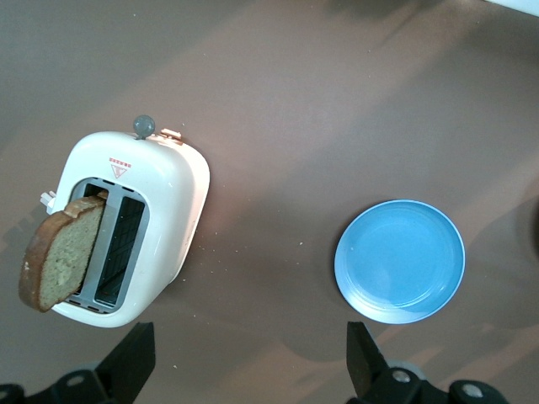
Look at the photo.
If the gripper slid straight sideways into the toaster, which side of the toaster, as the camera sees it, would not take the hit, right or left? left
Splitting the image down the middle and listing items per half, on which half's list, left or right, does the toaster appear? left
